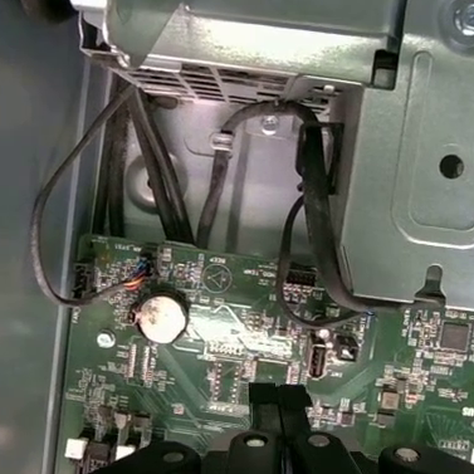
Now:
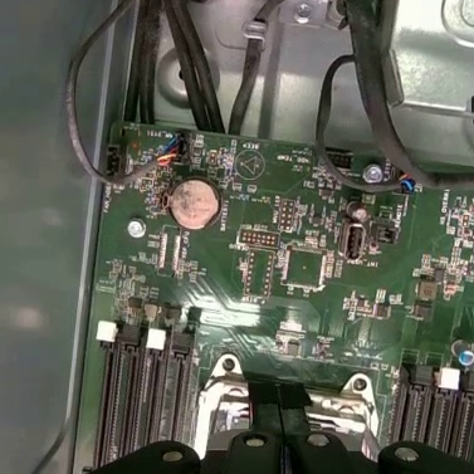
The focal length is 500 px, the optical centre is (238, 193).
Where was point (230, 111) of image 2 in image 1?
[198, 220]
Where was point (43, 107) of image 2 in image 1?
[6, 260]
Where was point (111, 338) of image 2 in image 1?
[80, 454]
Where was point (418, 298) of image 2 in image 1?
[380, 407]
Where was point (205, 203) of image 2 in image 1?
[172, 318]
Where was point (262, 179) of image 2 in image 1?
[229, 292]
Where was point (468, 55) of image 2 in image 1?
[416, 250]
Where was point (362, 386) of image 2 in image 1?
out of view
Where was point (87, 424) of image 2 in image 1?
out of view
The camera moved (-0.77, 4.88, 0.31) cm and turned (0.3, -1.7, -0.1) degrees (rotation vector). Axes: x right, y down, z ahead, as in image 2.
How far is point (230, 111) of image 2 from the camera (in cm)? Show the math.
Match in image 1: (198, 220)
Lens distortion: small
Corrected for the turn = (198, 220) rotated by (-0.3, 1.7, 0.1) degrees = (213, 223)
Shift in y = 223 - 111 = 112 px
Pixels from centre = 223 - 193 = 30 px
Depth = (focal length * move down - pixels from centre * move ahead) / shift = (500 * 4.88 - 30 * 0.31) / 112 = (2440 - 9.3) / 112 = 2430.7 / 112 = 21.7 cm
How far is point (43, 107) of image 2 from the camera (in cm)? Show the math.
Match in image 1: (6, 260)
Lens distortion: small
Corrected for the turn = (6, 260) rotated by (-0.3, 1.7, 0.1) degrees = (24, 261)
Shift in y = 261 - 107 = 154 px
Pixels from centre = 261 - 193 = 68 px
Depth = (focal length * move down - pixels from centre * move ahead) / shift = (500 * 4.88 - 68 * 0.31) / 154 = (2440 - 21.08) / 154 = 2418.92 / 154 = 15.7 cm
